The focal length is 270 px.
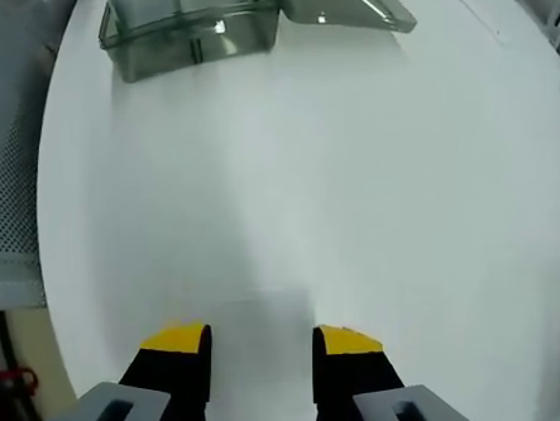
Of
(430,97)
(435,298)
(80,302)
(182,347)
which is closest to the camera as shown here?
(182,347)

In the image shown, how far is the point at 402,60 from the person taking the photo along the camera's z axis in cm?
18.6

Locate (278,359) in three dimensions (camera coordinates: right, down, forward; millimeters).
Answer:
(0, 77, 124)

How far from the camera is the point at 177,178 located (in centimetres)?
14.1

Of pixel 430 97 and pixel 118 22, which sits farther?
pixel 430 97

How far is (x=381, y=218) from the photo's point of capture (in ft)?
0.49

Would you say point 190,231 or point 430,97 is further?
point 430,97

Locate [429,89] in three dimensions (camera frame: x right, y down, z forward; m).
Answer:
(0.125, -0.099, 0.181)

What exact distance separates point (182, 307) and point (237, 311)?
28mm

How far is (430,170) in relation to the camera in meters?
0.16

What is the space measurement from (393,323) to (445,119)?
15.6cm

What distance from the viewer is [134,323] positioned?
0.12 meters

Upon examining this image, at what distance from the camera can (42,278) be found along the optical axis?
0.12 m

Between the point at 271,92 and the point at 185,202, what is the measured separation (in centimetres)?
8.8

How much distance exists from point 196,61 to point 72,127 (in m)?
0.10

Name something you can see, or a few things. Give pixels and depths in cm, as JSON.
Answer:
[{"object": "box", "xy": [192, 5], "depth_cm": 17.8}]

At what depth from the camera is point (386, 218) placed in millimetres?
149

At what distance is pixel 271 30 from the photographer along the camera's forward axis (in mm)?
147
